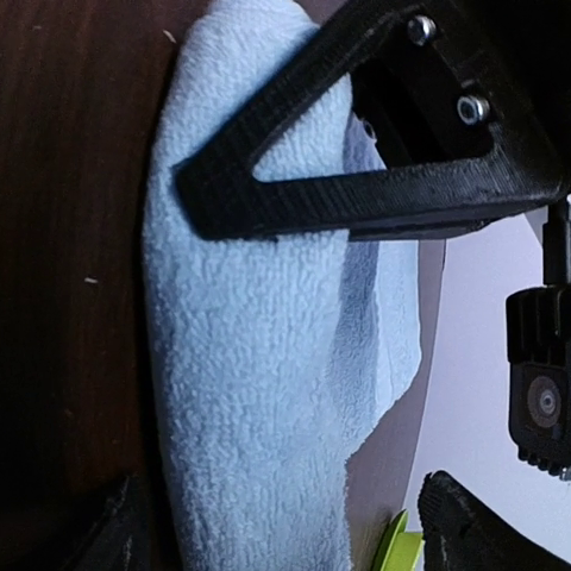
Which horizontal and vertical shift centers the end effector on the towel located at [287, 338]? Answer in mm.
Right 0 mm, up 44 mm.
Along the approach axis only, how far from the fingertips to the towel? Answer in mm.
Roughly 8 mm.
